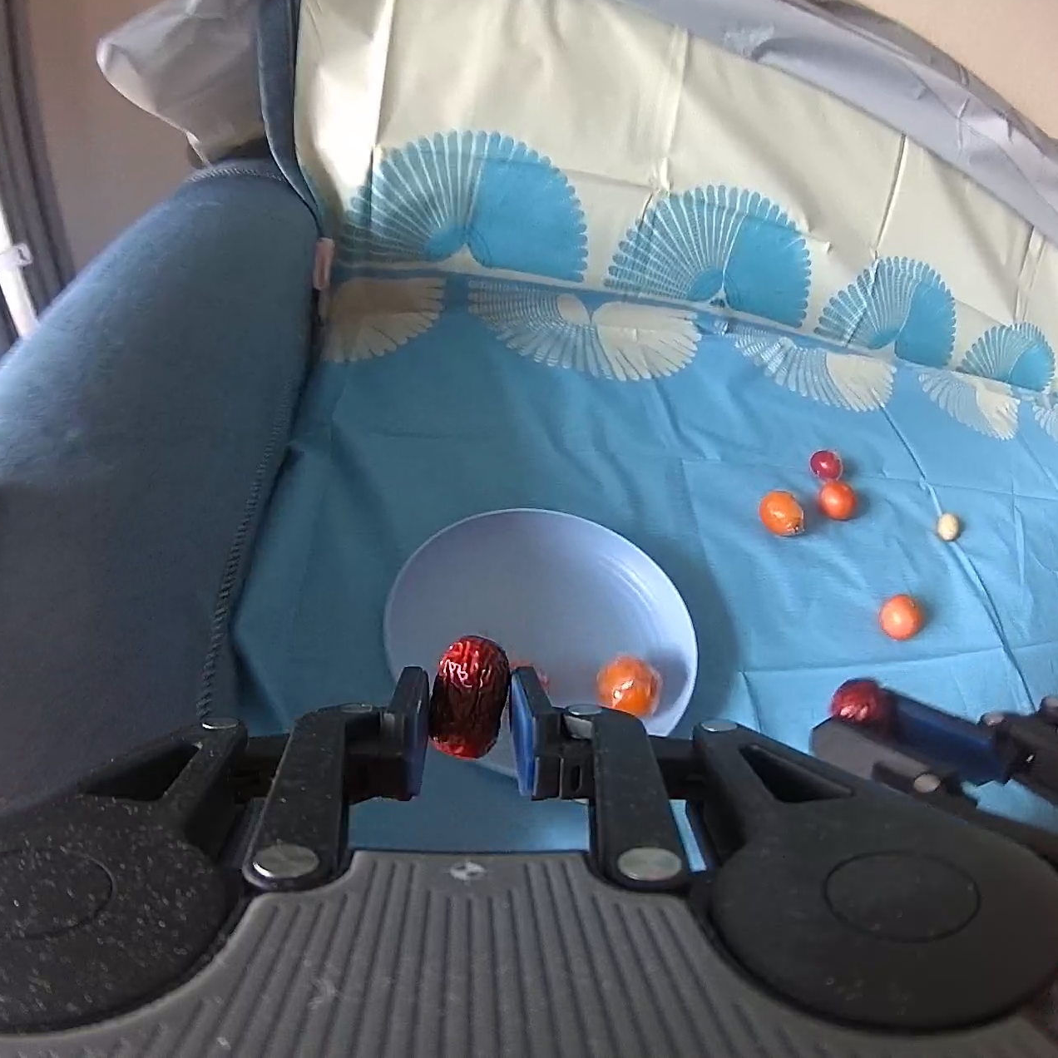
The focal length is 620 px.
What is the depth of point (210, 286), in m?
0.405
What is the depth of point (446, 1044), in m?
0.036
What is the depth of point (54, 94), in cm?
57.4
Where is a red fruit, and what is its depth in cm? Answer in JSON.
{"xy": [468, 703], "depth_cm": 13.9}
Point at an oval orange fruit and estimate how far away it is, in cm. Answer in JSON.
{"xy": [782, 515], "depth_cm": 47.3}
